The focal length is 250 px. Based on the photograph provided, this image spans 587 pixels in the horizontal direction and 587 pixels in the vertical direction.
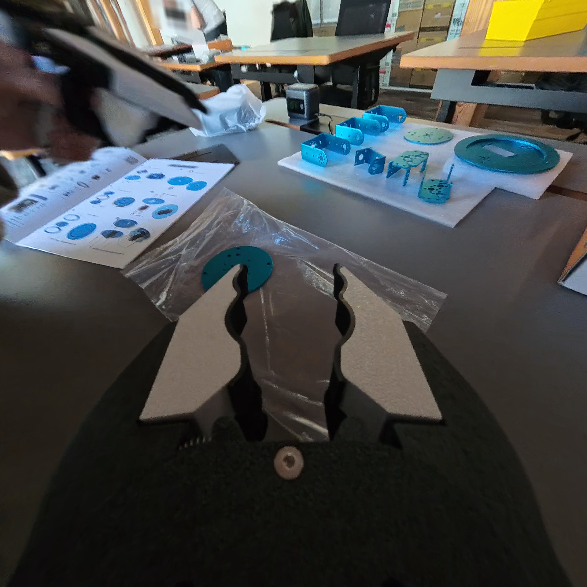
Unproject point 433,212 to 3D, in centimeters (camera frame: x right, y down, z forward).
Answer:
(16.9, -9.7, 29.8)

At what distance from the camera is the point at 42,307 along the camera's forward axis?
0.268 m

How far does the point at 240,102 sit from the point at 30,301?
549 mm

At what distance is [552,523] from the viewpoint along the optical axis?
12.4 cm

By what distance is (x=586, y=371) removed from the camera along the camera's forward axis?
6.64 inches

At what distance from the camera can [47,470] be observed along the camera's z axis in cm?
16.5

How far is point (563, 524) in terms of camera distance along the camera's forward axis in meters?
0.124

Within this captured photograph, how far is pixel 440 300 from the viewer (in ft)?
0.719

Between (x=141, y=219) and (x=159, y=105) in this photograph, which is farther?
(x=141, y=219)

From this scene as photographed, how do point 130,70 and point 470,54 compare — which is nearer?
point 130,70

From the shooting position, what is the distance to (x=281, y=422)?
0.554ft

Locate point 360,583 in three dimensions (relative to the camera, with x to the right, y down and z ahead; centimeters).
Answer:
(1.0, 4.3, 3.6)

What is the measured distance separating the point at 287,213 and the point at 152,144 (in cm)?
49.7

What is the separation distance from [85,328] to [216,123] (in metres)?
0.536

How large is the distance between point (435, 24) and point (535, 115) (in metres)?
1.786

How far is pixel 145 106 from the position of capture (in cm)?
19.4

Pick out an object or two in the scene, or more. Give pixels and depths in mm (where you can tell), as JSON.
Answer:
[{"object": "grey table", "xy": [349, 209], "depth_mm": 327}, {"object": "thin disc", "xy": [429, 136], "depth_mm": 445}, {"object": "clear plastic bag", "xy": [286, 247]}, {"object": "open instruction booklet", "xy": [127, 206], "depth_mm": 398}, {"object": "teal round plate", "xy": [251, 263]}, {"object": "white foam sheet", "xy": [365, 184], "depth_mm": 359}]

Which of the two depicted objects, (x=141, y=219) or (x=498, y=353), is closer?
(x=498, y=353)
